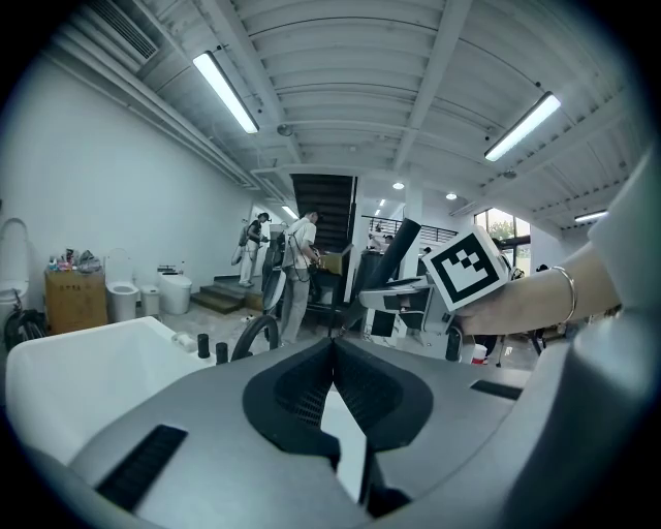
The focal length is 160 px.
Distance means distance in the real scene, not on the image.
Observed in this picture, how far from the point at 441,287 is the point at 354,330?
3106 millimetres

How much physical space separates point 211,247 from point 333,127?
3.907 m

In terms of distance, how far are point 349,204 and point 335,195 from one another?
1.556ft

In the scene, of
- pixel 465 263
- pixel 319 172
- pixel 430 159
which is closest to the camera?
pixel 465 263

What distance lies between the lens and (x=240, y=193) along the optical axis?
13.663ft

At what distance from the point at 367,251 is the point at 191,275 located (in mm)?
4073

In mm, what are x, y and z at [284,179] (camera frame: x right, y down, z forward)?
(-1264, -2219, 3854)

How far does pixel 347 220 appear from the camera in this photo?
4.826 meters

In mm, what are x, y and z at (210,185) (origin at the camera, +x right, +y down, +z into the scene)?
(-2906, -1822, 2982)

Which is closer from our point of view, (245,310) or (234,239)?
(245,310)

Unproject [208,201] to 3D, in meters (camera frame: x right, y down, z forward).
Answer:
(-2.958, -1.426, 3.054)

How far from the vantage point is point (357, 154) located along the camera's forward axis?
3.010m

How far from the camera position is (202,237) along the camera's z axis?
3109 mm

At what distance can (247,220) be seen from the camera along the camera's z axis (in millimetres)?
4766

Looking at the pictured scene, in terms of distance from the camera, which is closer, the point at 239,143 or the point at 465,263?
the point at 465,263

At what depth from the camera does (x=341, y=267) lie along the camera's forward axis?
3.048 metres

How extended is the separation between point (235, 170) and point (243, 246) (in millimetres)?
1866

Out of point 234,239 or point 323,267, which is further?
point 234,239

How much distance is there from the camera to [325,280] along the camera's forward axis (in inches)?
98.94

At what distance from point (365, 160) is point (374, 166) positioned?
25.1 centimetres

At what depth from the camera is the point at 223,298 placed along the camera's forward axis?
2.982 metres

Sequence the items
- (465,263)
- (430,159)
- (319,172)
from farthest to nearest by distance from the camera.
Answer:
(319,172)
(430,159)
(465,263)

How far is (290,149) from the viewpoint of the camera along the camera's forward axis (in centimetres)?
268.0
